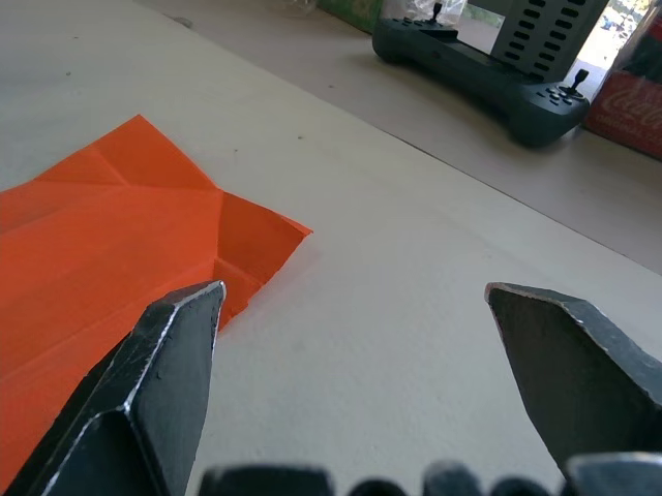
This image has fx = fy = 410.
Distance of the sheet seen at (114, 221) from the lens in millimetres?

194 mm.

What is the Euclidean distance between the sheet seen at (114, 221) and the spot at (17, 154) in millimetres?

79 mm.

Is the spot at (224, 101) or is the spot at (442, 213) the farther one from the camera?

The spot at (224, 101).

Is it more than 530 mm from the camera to the spot at (17, 154)?

Nope.

Camera-to-spot at (314, 216) range in millimetres?

224 mm.

I need to know which of the spot at (575, 393) and the spot at (337, 270) is farther from the camera.

The spot at (337, 270).

